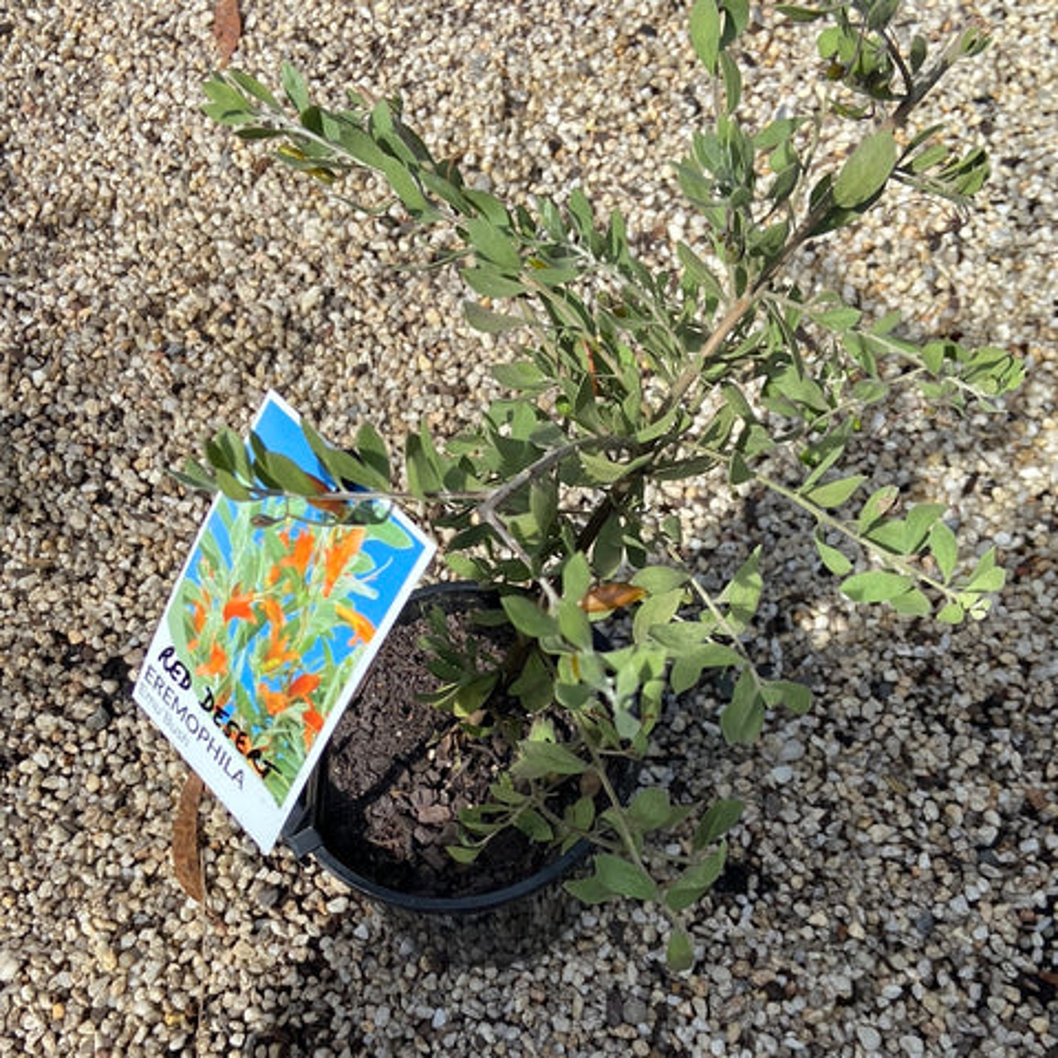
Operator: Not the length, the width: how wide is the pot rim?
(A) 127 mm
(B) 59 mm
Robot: A
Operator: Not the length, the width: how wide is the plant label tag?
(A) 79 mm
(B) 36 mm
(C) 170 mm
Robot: A
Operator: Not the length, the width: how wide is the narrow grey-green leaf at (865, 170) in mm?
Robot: 13 mm
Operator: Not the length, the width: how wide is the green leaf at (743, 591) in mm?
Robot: 11 mm
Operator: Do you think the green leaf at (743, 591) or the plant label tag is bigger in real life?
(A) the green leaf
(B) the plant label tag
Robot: B
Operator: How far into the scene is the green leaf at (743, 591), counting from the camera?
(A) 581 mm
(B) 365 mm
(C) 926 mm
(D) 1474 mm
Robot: A
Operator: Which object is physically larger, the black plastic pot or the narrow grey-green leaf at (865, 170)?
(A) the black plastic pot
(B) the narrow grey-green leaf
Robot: A
